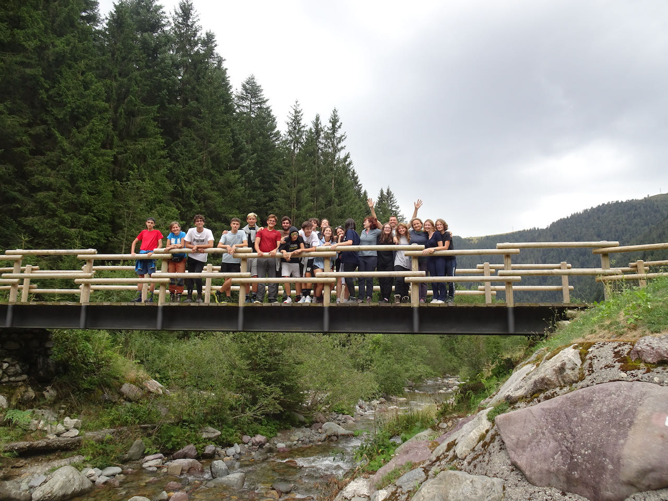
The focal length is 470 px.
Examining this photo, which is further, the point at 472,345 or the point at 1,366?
the point at 472,345

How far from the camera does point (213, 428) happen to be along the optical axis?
50.9ft

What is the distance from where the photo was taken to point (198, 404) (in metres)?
15.5

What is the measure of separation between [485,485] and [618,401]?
1612 millimetres

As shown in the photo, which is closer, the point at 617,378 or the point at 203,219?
the point at 617,378

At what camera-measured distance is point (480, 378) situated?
10508 mm

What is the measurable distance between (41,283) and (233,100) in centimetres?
2961

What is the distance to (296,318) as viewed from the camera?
995cm

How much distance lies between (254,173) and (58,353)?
26.9 metres

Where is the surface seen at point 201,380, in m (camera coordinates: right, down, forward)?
(-4.67, 4.58, 16.72)

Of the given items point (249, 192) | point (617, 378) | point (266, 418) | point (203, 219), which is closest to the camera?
point (617, 378)

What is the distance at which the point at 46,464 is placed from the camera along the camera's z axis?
38.3 ft

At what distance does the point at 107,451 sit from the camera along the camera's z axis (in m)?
12.8

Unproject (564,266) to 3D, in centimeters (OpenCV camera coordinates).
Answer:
(479, 33, 983)

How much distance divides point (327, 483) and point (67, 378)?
9015 mm

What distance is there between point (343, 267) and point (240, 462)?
7.54 metres

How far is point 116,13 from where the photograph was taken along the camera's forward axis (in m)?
32.5

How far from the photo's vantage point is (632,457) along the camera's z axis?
427 cm

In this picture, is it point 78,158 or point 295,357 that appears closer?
point 295,357

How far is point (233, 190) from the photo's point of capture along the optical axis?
34.2m

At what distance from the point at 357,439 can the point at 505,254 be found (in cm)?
1068

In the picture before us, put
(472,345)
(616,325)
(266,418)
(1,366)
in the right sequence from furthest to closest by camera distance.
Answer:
(472,345) → (266,418) → (1,366) → (616,325)

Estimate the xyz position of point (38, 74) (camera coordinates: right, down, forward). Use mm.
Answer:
(-14523, -8627, 23281)
